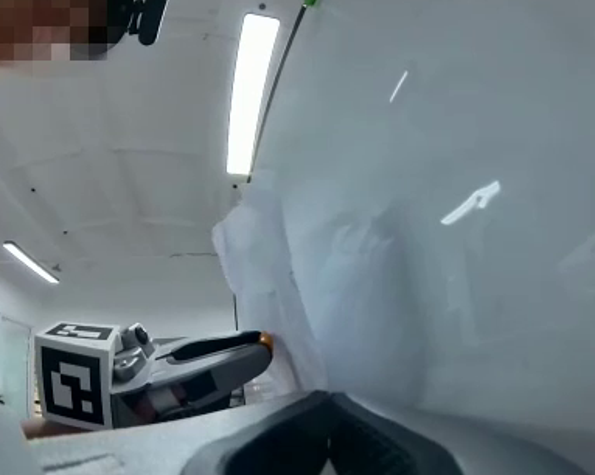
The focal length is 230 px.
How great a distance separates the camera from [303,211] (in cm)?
21.7

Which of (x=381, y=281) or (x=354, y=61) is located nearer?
(x=381, y=281)

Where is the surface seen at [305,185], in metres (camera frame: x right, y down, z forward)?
(0.007, -0.049, 0.223)

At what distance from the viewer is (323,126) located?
0.20m

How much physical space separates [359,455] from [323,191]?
0.17m

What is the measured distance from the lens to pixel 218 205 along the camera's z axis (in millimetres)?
3426

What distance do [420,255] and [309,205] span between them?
0.419 feet

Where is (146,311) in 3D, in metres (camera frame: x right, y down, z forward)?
(-2.776, 1.245, 3.836)

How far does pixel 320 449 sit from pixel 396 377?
53 millimetres

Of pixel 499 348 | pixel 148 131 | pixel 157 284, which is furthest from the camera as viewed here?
pixel 157 284

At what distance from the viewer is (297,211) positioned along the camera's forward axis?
0.23m

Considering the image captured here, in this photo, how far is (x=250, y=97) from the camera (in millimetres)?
1450

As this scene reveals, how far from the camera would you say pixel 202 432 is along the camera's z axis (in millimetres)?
61

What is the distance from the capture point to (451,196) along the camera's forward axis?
0.08m

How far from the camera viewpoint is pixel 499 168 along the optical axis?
0.06 metres

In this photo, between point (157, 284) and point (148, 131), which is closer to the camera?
point (148, 131)

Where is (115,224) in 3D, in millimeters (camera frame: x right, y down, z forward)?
(-2906, -290, 3383)

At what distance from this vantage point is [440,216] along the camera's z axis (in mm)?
81

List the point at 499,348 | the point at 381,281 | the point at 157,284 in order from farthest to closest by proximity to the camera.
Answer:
the point at 157,284 > the point at 381,281 > the point at 499,348

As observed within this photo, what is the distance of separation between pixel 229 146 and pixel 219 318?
3.53 metres

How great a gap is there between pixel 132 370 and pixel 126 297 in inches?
186.13

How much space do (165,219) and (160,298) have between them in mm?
1517
